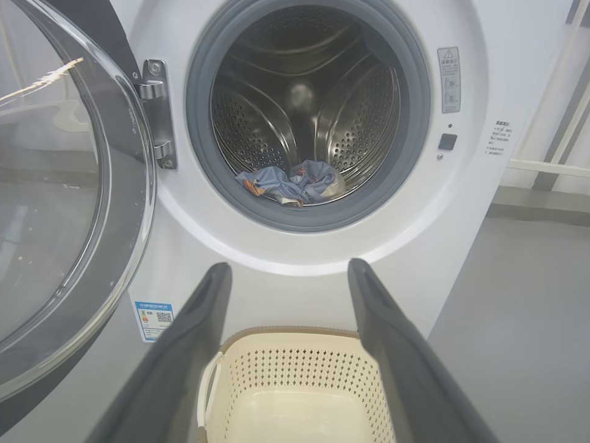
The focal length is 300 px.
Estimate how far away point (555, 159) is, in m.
1.368
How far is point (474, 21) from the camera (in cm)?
33.9
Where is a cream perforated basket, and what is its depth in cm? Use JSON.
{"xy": [298, 368], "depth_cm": 55.7}
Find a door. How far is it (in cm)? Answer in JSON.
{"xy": [117, 184], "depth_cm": 29.4}
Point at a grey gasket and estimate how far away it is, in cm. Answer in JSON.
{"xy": [200, 123], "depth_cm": 40.1}
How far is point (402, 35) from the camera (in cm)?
35.5
